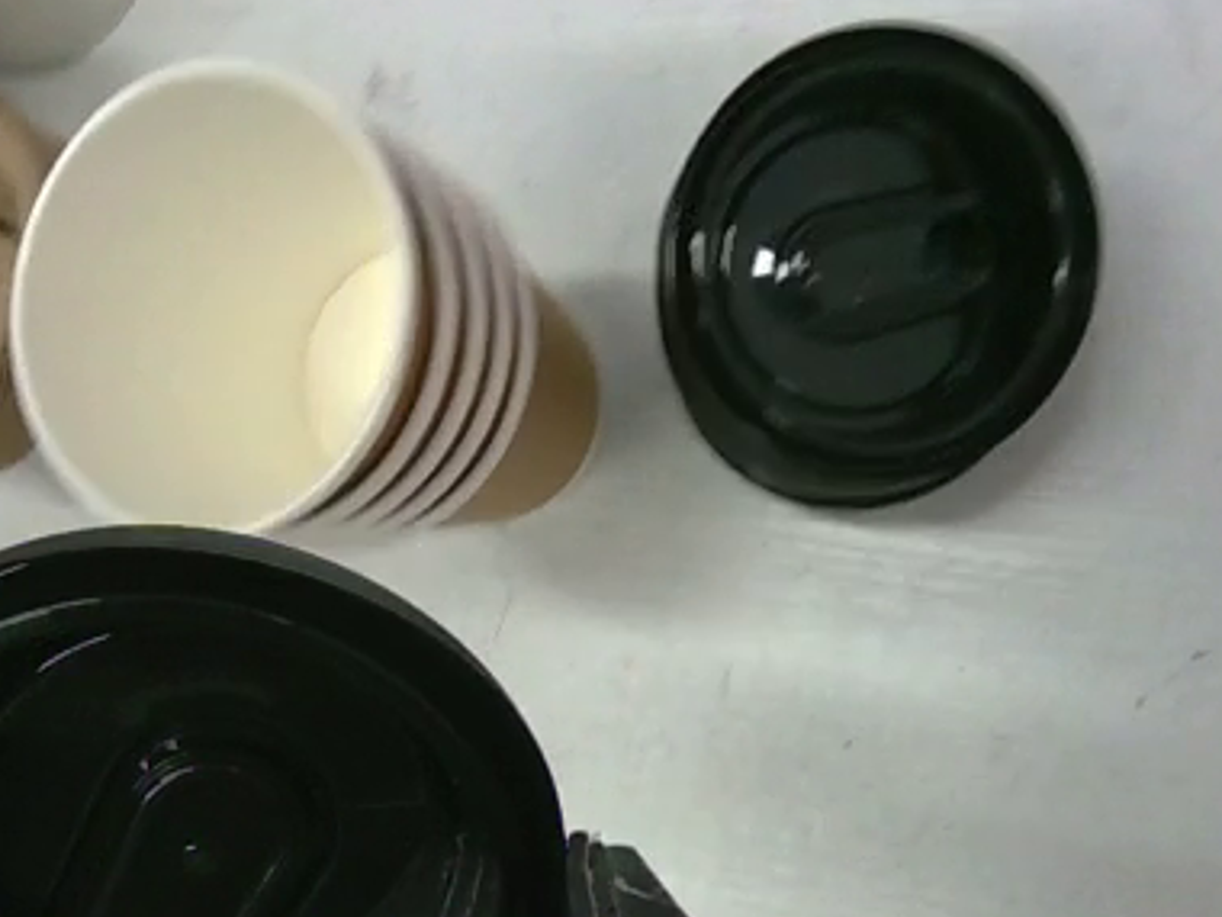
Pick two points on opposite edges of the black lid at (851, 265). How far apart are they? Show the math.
Actual size ~ 8.9 cm
Edge pixels: (660, 265), (1098, 265)
Size in pixels = 1098 - 660 = 438 px
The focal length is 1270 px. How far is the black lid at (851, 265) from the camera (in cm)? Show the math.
Distance = focal length * actual size / size in pixels = 1270 * 8.9 / 438 = 25.8 cm
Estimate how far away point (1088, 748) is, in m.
0.312
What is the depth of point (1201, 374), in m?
0.301
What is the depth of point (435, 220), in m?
0.228
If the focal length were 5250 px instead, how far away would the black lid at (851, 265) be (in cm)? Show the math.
Distance = focal length * actual size / size in pixels = 5250 * 8.9 / 438 = 106.7 cm
